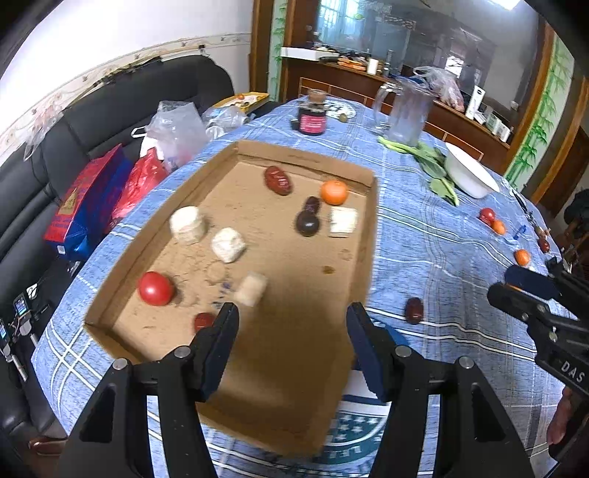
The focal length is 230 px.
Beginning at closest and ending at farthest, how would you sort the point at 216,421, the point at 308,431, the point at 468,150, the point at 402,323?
the point at 216,421 < the point at 308,431 < the point at 402,323 < the point at 468,150

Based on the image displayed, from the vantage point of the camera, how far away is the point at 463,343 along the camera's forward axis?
0.570ft

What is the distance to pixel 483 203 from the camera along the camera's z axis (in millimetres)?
344

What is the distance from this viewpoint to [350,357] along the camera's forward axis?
0.136 metres

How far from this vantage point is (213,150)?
320 millimetres

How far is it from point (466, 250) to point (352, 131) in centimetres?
33.7

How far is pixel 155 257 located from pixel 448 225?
384mm

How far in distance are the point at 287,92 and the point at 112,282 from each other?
1308 mm

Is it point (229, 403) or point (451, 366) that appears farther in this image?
point (229, 403)

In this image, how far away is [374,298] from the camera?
20.2 centimetres

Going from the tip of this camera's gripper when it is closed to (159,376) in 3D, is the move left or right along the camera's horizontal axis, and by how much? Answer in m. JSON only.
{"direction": "left", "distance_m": 0.045}

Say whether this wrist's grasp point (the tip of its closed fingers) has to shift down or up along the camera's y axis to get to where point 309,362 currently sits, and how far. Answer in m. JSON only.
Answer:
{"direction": "down", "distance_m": 0.056}

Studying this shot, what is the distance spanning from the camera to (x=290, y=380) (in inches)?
5.96

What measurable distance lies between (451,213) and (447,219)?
15mm

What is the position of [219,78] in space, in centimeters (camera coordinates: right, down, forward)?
(-40.3, -92.2, 92.8)

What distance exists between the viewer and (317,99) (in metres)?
0.340

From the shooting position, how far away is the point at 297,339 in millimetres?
171

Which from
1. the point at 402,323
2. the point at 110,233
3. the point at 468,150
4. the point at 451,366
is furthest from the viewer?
the point at 468,150

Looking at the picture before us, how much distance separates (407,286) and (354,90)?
99.3cm

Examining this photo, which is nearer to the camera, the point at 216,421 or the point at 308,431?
the point at 216,421

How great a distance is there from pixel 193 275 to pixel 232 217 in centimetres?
8.1

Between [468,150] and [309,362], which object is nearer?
[309,362]

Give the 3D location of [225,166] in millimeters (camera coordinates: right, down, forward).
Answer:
(-93, -113, 289)

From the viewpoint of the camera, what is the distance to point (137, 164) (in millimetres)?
499

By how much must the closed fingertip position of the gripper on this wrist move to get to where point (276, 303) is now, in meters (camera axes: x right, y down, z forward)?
(-0.014, 0.013, 0.058)

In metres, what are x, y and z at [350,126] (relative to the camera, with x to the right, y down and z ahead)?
(0.129, -0.273, 0.448)

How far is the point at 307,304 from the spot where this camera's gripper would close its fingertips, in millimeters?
64
